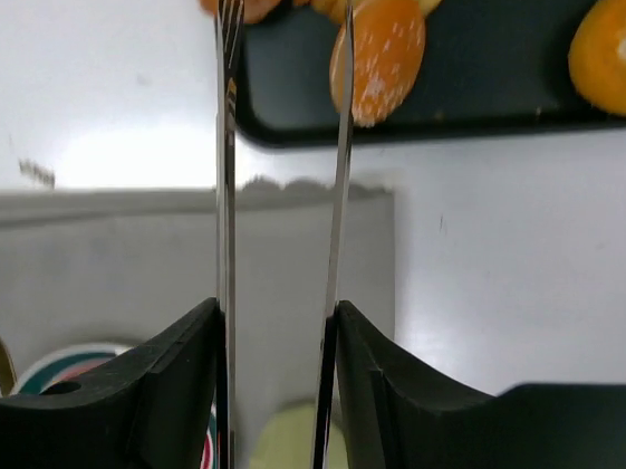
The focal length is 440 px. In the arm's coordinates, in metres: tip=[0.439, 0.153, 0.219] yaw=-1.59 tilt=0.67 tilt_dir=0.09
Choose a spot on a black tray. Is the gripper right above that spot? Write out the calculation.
Black tray: pixel (493, 77)
Where the gripper would land: (309, 229)
Offset right in the image ≈ 0.128 m
Offset up in the image ≈ 0.106 m
Image right, in the arm's axes = (cos(yaw), sin(yaw)) = (cos(-1.59), sin(-1.59)) = (-0.019, -1.000)
Image up, in the arm's axes = (-sin(yaw), cos(yaw)) = (1.000, -0.019)
Move = offset right × image right + offset up × image up = 0.128 × (-0.019, -1.000) + 0.106 × (1.000, -0.019) = (0.104, -0.130) m
New position = tip + move = (0.439, 0.153) + (0.104, -0.130) = (0.543, 0.023) m
Length of the move = √(0.104² + (-0.130)²) = 0.166 m
Lined up (within 0.02 m)? 0.166 ≥ 0.02, so no
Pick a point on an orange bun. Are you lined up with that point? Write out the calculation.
Orange bun: pixel (605, 49)
Where the gripper would land: (309, 229)
Offset right in the image ≈ 0.183 m
Offset up in the image ≈ 0.117 m
Image right, in the arm's axes = (cos(yaw), sin(yaw)) = (cos(-1.59), sin(-1.59)) = (-0.019, -1.000)
Image up, in the arm's axes = (-sin(yaw), cos(yaw)) = (1.000, -0.019)
Move = offset right × image right + offset up × image up = 0.183 × (-0.019, -1.000) + 0.117 × (1.000, -0.019) = (0.114, -0.185) m
New position = tip + move = (0.439, 0.153) + (0.114, -0.185) = (0.553, -0.032) m
Length of the move = √(0.114² + (-0.185)²) = 0.217 m
Lined up (within 0.02 m)? 0.217 ≥ 0.02, so no
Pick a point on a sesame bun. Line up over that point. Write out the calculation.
Sesame bun: pixel (389, 27)
Where the gripper would land: (309, 229)
Offset right in the image ≈ 0.048 m
Offset up in the image ≈ 0.125 m
Image right, in the arm's axes = (cos(yaw), sin(yaw)) = (cos(-1.59), sin(-1.59)) = (-0.019, -1.000)
Image up, in the arm's axes = (-sin(yaw), cos(yaw)) = (1.000, -0.019)
Move = offset right × image right + offset up × image up = 0.048 × (-0.019, -1.000) + 0.125 × (1.000, -0.019) = (0.124, -0.050) m
New position = tip + move = (0.439, 0.153) + (0.124, -0.050) = (0.563, 0.103) m
Length of the move = √(0.124² + (-0.050)²) = 0.134 m
Already lined up (within 0.02 m)? 0.134 ≥ 0.02, so no
